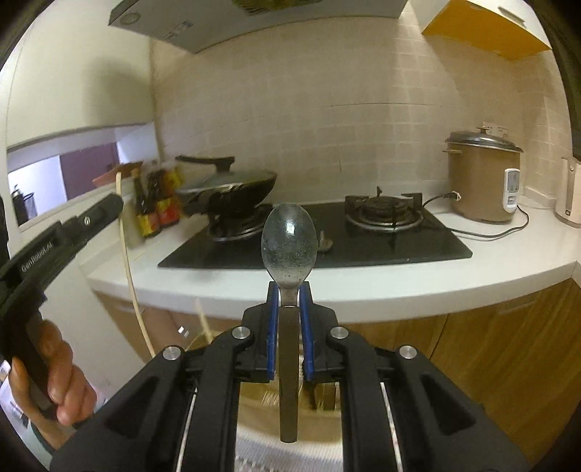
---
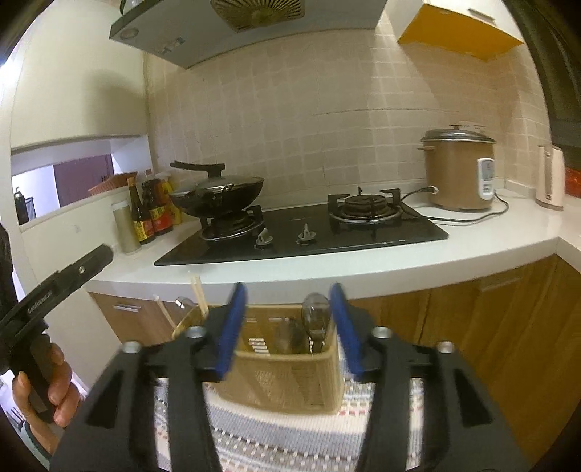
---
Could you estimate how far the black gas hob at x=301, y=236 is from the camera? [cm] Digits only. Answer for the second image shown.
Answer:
49.1
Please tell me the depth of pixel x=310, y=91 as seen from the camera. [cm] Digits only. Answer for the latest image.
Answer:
74.9
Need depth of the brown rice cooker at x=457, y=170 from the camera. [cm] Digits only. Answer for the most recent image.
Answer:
48.3
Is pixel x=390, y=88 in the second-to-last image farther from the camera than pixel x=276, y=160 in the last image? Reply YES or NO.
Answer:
NO
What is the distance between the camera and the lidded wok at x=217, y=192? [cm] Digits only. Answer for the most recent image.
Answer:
52.9
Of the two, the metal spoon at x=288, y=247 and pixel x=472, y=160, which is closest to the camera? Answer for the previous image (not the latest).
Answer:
metal spoon at x=288, y=247
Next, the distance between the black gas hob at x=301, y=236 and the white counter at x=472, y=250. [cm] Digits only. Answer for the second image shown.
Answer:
36.4
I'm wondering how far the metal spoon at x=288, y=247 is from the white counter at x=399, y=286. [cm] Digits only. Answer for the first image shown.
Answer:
25.6
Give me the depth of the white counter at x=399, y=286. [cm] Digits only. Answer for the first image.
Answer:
31.1
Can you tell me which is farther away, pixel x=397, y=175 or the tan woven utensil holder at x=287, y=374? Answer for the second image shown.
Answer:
pixel x=397, y=175
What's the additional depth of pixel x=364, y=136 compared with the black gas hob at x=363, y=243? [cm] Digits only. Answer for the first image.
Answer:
27.0
